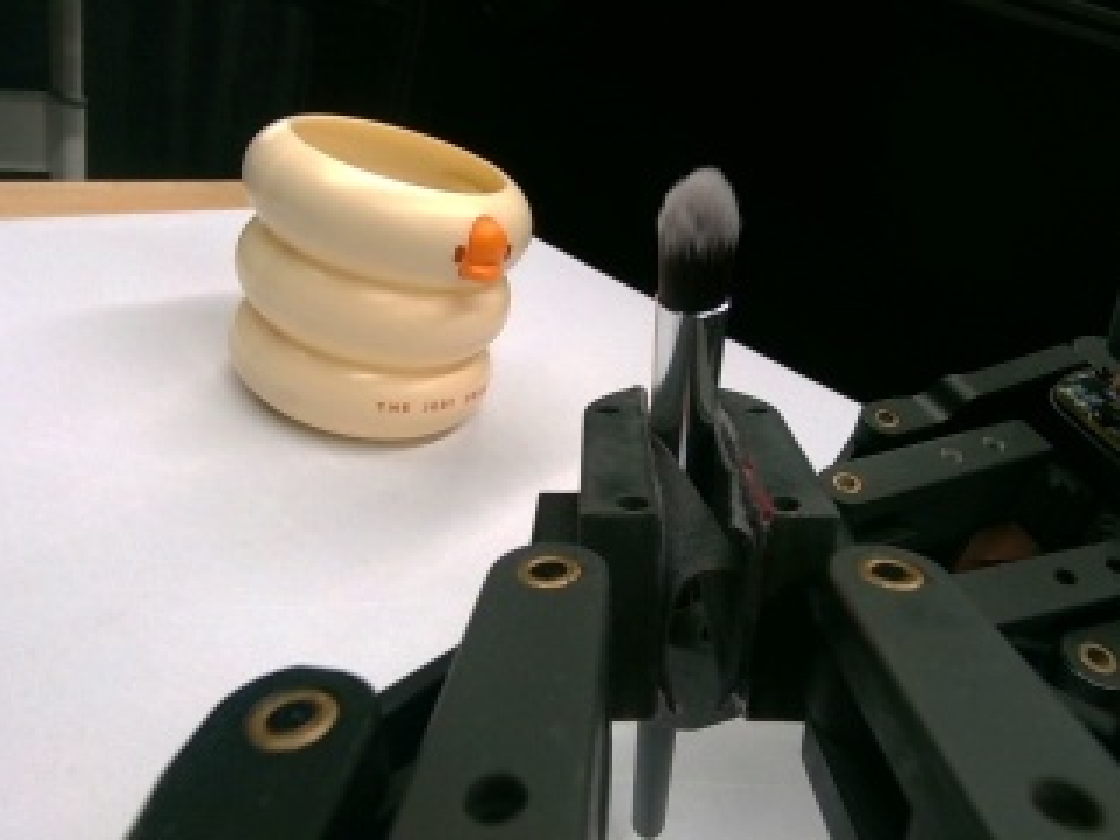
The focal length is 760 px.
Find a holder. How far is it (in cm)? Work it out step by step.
Location: (376, 278)
Opposite edges: (240, 245), (506, 320)
Span in the image = √((506 - 240)² + (320 - 245)²) = 276 px
Physical span ≈ 9.5 cm
Depth = focal length × physical span / span in the image = 760 × 9.5 / 276 = 26.2 cm
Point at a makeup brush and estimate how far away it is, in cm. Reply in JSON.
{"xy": [694, 225], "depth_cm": 8.9}
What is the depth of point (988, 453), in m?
0.142
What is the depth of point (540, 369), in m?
0.392
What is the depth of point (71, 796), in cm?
15.4
